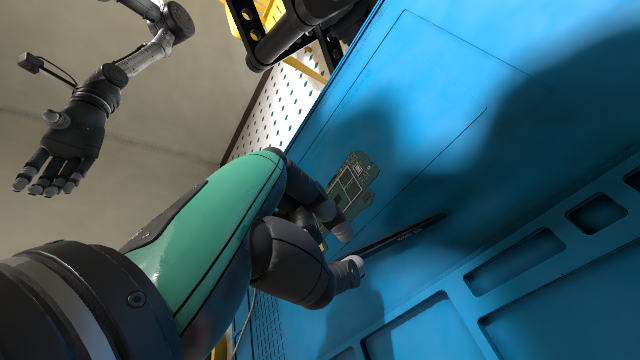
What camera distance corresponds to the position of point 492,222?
143mm

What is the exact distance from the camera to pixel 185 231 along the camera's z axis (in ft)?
0.264

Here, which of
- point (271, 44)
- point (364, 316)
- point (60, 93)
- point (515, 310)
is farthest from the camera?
point (60, 93)

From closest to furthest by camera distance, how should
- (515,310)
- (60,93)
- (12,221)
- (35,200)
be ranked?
(515,310) → (12,221) → (35,200) → (60,93)

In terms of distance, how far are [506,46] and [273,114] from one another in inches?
95.94

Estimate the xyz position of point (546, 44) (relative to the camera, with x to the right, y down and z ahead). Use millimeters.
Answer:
(122, -73, 141)

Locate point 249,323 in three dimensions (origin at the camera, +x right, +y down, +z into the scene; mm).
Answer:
(-92, 188, 344)

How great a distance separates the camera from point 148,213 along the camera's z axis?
2.476 metres

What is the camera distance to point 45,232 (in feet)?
6.364

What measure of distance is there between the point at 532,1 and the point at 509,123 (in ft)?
0.241

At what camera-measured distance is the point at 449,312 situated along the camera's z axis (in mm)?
150

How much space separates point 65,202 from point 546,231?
2995 mm

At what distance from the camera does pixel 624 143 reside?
110mm

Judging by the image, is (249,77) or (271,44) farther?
(249,77)

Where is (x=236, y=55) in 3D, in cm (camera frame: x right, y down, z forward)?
(-83.6, -124.7, 262.9)

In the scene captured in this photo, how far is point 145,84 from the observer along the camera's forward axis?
259.5 centimetres

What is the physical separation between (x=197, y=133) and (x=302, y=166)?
316.6cm

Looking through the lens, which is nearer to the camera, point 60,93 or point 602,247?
point 602,247

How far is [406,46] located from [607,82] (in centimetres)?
14.3

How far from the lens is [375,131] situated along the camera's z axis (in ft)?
0.774

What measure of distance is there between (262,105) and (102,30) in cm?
143.6

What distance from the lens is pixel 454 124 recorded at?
17.5 centimetres

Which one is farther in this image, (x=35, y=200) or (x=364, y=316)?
(x=35, y=200)
